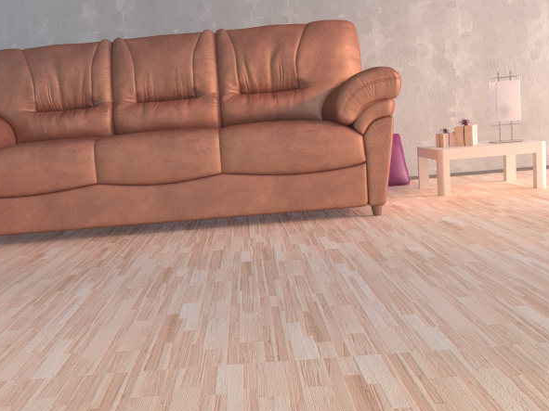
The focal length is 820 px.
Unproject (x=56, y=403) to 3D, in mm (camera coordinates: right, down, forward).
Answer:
(-392, 356, 1440)

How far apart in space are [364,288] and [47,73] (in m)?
2.68

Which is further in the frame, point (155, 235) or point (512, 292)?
point (155, 235)

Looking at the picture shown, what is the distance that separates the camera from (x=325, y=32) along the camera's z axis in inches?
173

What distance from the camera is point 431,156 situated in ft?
14.7

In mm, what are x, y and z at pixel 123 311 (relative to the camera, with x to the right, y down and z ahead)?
(-402, 281, 2156)

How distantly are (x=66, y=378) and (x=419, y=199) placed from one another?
296 centimetres

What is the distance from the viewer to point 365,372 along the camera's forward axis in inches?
59.4

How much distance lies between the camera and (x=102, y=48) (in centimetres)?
439

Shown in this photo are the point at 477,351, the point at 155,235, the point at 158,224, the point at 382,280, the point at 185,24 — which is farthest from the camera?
the point at 185,24

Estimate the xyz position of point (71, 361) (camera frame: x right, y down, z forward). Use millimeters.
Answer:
(-429, 330, 1705)

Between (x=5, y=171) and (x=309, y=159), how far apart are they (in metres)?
1.36

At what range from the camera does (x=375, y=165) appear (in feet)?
12.1

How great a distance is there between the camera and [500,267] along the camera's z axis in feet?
7.84

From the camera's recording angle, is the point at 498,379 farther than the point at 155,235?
No

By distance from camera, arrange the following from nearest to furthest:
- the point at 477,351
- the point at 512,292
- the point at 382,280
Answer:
the point at 477,351 < the point at 512,292 < the point at 382,280

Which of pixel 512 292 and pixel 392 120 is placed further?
pixel 392 120

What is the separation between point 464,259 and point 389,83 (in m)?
1.30

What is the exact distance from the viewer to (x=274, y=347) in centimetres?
171

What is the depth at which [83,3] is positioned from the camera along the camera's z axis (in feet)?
17.3

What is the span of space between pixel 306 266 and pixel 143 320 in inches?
28.7

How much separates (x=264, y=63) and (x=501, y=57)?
1.84 meters

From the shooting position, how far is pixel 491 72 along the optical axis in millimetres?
5422
